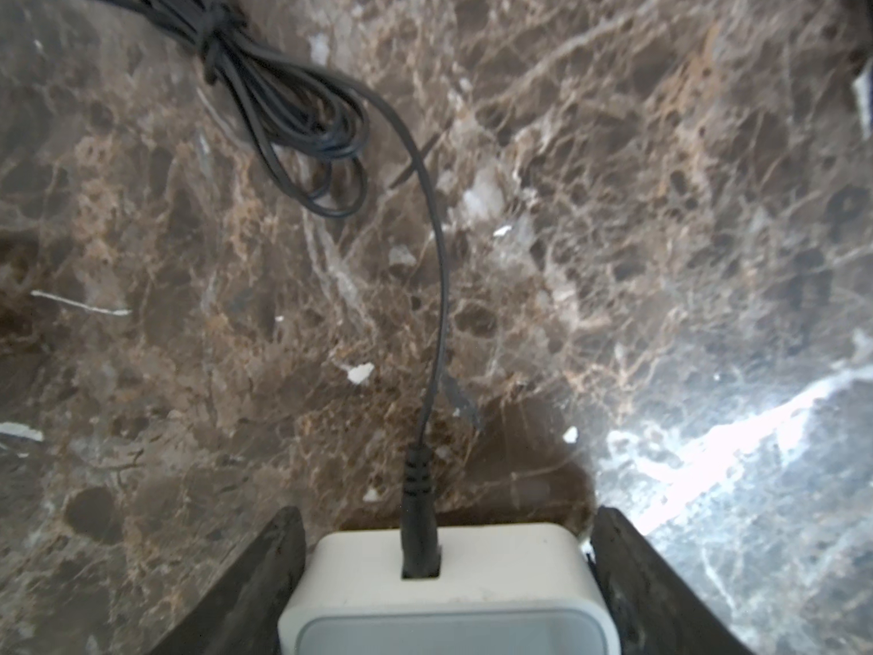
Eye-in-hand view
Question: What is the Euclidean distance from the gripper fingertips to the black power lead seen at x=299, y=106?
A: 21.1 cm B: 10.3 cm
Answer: B

